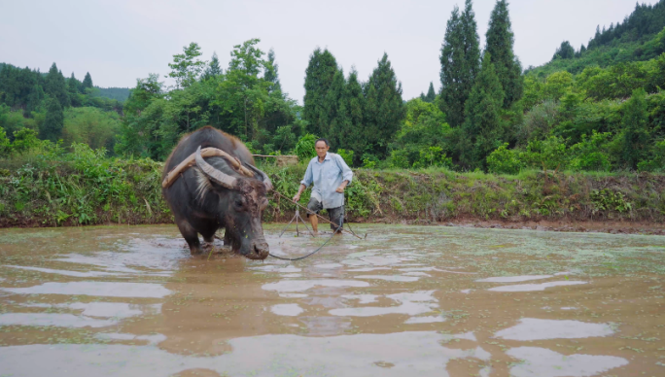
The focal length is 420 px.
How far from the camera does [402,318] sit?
2.59m

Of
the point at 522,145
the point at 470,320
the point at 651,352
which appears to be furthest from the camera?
the point at 522,145

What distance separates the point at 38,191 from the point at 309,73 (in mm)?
26362

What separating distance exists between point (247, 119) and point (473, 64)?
56.1 ft

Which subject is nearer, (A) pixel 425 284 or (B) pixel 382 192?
(A) pixel 425 284

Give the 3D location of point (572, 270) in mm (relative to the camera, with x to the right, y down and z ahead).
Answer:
(2288, 784, 4051)

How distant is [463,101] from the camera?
24.9m

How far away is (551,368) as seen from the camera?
6.27ft

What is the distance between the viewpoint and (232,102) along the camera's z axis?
3284 centimetres

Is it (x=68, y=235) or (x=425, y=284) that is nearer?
(x=425, y=284)

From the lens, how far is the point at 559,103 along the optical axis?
21.9 meters

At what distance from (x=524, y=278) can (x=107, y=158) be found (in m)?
9.41

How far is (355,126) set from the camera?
27.4m

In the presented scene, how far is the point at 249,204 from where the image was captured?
14.5 ft

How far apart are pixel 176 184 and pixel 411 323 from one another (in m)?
3.73

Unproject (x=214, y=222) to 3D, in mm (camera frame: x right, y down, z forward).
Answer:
(-1440, 409, 5172)

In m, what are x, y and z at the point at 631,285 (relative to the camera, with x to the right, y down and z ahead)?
(2.42, 0.78, 3.44)

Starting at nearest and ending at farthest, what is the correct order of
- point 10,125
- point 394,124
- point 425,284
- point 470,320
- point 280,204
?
point 470,320
point 425,284
point 280,204
point 394,124
point 10,125

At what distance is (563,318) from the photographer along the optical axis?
8.52 ft

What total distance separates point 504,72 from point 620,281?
23590 millimetres

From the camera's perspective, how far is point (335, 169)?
7.40 meters

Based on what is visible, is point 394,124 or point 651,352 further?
point 394,124

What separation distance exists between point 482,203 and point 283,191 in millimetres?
5197
